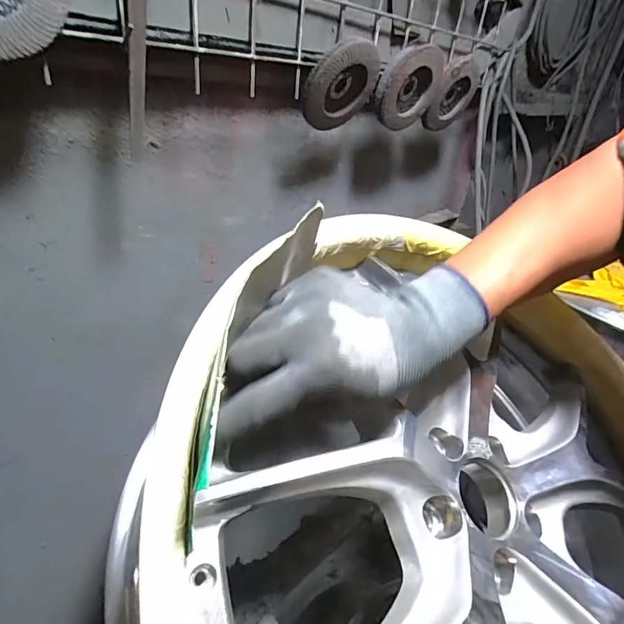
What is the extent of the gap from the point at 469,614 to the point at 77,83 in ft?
1.50

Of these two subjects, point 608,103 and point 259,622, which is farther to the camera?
point 608,103

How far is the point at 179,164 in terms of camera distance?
1.367ft

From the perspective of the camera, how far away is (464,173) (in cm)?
75.2

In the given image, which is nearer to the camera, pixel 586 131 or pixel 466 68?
pixel 466 68

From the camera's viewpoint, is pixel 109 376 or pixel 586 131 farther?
pixel 586 131

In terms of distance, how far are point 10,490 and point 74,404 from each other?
0.385 ft

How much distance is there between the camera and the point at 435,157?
70.7cm

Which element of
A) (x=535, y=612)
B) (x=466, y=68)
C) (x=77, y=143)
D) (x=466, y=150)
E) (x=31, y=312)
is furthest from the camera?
(x=466, y=150)

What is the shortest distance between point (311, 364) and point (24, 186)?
294 mm

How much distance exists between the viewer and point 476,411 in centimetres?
35.2

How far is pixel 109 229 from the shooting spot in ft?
1.32

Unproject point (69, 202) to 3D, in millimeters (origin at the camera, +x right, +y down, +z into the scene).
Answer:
(-215, -98, 369)

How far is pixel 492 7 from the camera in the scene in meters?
0.57

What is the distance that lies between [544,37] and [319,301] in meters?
0.93

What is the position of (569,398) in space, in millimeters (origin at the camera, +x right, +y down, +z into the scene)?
(273, 92, 431)

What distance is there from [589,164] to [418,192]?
41.6 centimetres

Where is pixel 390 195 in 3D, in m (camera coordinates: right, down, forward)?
(0.130, -0.193, 0.682)

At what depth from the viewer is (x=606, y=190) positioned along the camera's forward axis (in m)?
0.29

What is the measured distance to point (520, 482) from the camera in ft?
1.13

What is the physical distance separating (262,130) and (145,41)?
6.62 inches

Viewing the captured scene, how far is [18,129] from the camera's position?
0.32 metres

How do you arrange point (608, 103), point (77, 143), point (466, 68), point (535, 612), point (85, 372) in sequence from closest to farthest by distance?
point (535, 612), point (77, 143), point (85, 372), point (466, 68), point (608, 103)
